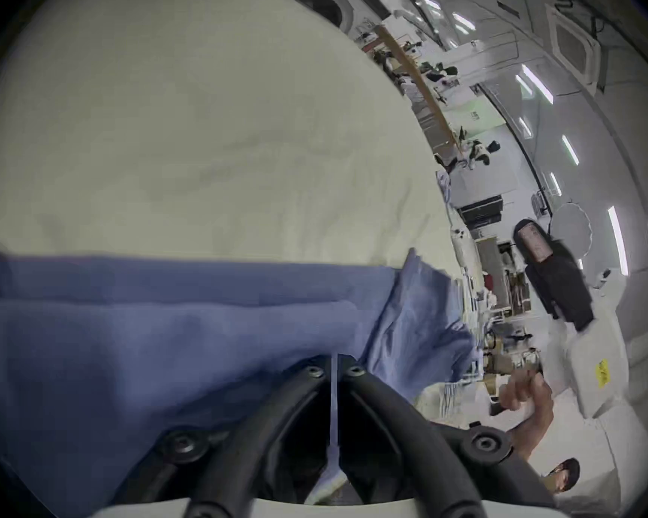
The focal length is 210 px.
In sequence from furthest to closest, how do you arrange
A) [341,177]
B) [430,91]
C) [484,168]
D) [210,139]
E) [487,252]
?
[484,168] → [487,252] → [430,91] → [341,177] → [210,139]

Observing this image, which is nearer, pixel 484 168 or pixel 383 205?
pixel 383 205

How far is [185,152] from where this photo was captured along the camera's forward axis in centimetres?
8.9

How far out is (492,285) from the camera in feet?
8.46

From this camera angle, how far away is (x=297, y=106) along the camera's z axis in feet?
0.55

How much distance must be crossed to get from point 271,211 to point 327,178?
72 millimetres

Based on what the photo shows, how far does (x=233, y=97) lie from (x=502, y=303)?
12.100ft

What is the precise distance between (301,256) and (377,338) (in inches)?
3.14

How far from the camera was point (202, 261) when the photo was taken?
0.09m

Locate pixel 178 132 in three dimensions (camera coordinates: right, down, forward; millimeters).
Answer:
(-81, -70, 86)

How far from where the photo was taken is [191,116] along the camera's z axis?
9.2 cm

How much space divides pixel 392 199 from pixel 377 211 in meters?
0.06

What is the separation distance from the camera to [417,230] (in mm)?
319

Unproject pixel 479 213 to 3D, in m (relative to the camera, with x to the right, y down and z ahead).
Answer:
(4.416, -1.318, 4.947)

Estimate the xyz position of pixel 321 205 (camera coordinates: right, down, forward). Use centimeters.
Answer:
(-0.2, -4.1, 15.9)

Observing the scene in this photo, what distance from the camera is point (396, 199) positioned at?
28.2 cm

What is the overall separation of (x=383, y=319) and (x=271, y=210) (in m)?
0.11

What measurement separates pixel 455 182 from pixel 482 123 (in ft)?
5.29

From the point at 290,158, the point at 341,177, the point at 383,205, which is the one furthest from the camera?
the point at 383,205

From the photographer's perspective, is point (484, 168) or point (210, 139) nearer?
point (210, 139)

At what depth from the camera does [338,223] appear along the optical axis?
16.9 cm

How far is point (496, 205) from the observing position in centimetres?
436.2

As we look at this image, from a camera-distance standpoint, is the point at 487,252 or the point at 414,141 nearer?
the point at 414,141
